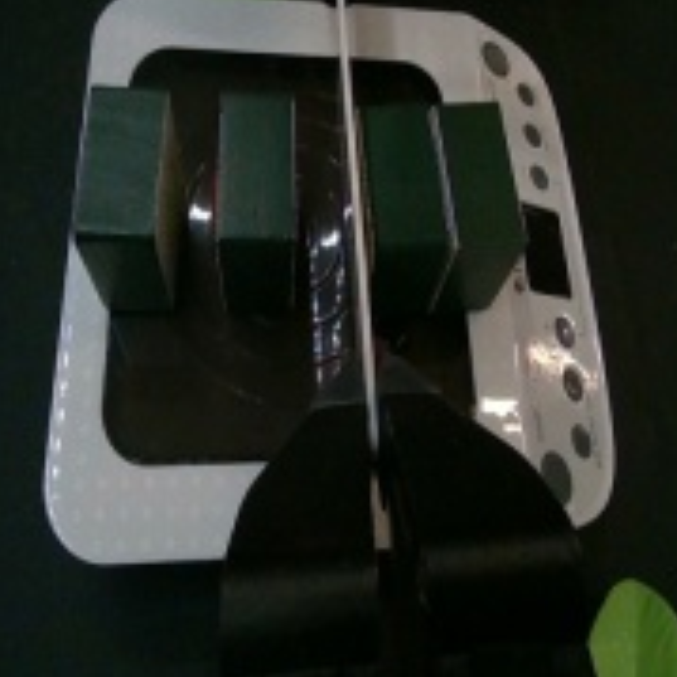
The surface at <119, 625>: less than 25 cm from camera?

yes

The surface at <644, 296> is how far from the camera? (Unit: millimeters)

236

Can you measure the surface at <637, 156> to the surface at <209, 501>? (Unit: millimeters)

211

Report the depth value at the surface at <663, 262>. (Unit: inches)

9.5

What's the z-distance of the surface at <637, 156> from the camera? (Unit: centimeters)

25.3

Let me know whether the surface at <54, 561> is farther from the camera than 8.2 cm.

yes

